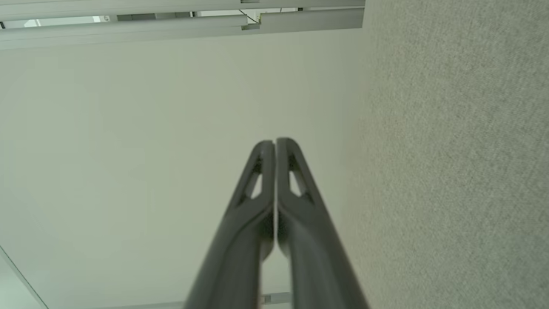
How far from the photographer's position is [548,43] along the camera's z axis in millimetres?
150

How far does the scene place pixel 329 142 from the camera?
2.926 feet

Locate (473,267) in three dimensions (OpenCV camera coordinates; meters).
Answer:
(0.115, 0.065, 0.220)

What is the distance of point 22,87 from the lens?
2.365 feet

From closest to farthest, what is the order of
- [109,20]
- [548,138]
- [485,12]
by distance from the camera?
[548,138], [485,12], [109,20]

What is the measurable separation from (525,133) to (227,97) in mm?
664

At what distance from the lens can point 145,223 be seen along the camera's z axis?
1006 millimetres

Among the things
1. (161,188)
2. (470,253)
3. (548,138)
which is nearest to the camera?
(548,138)

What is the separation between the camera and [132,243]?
3.446 ft

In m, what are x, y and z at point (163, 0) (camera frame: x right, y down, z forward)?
(-0.206, -0.285, 0.646)

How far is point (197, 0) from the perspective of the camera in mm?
651

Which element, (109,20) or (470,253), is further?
(109,20)

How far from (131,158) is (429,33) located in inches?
30.46

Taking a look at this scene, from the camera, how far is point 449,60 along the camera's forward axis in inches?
8.65

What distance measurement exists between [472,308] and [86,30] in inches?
28.24

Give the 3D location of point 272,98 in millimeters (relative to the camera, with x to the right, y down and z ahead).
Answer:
(-4, -124, 797)

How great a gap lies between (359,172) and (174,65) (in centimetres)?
47.0

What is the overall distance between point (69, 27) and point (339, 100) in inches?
22.44

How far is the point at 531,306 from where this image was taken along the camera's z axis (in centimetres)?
17.9

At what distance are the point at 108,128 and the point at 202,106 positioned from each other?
220 mm

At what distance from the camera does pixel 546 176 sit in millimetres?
161

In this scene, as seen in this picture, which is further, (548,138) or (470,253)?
(470,253)
